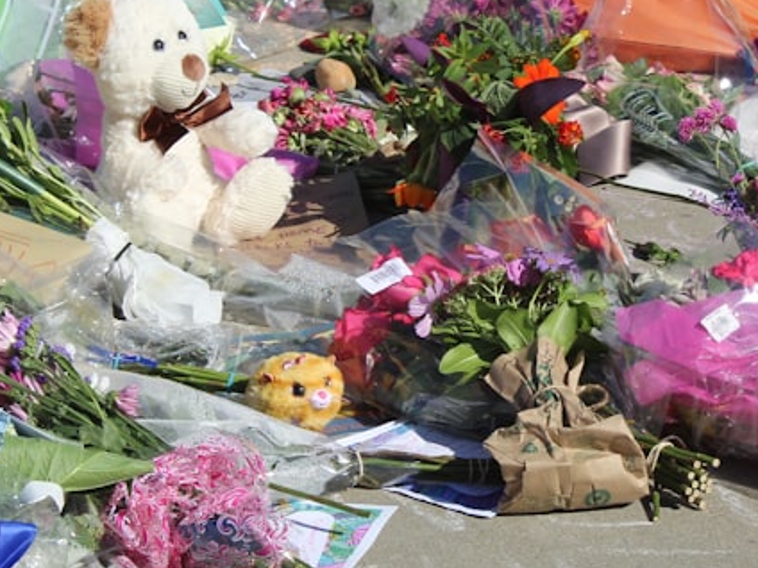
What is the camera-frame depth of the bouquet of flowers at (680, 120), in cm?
412.9
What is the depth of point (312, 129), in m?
4.156
